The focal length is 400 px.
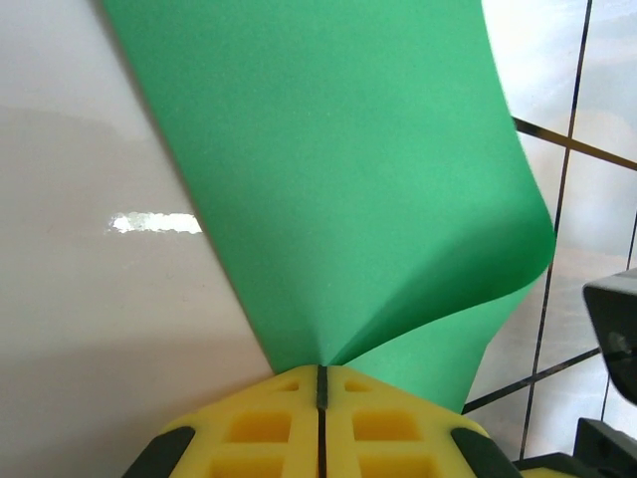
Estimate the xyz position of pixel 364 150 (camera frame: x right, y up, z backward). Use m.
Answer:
(0.011, 0.021, -0.093)

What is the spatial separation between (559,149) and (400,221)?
0.095 m

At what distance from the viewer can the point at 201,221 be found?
0.074m

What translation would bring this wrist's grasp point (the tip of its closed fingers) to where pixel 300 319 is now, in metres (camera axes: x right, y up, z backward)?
(-0.005, 0.017, 0.004)

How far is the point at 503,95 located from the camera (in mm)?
123

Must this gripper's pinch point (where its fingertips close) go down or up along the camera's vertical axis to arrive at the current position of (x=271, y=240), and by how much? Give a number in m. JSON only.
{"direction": "up", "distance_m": 0.034}

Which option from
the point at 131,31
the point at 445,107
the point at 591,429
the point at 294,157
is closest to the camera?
the point at 131,31

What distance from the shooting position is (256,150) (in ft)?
0.256

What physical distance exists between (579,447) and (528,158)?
0.115 m

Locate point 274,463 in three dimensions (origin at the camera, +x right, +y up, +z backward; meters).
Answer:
(-0.006, -0.033, -0.057)

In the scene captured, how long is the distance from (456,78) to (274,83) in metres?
0.058

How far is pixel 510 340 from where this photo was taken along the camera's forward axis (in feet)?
0.497

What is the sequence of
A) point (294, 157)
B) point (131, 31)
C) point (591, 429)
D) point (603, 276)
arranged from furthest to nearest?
1. point (603, 276)
2. point (591, 429)
3. point (294, 157)
4. point (131, 31)

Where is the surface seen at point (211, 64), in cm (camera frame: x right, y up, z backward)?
(-1.9, 3.2, -7.1)

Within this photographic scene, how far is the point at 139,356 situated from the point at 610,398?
0.277 meters

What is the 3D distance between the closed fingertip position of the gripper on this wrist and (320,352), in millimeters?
8

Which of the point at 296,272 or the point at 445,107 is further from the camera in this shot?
the point at 445,107

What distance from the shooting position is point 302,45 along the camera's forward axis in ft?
0.264

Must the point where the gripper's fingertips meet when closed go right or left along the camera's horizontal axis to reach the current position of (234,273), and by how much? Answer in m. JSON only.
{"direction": "left", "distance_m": 0.018}

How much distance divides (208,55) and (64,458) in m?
0.074

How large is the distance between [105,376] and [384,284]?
0.215 ft

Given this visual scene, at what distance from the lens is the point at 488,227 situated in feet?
0.414

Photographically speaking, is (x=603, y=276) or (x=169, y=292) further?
(x=603, y=276)

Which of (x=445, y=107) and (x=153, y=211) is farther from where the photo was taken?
(x=445, y=107)

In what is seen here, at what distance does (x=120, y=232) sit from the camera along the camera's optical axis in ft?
0.217

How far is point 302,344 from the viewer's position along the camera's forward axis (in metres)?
0.091

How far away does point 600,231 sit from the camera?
19.1cm
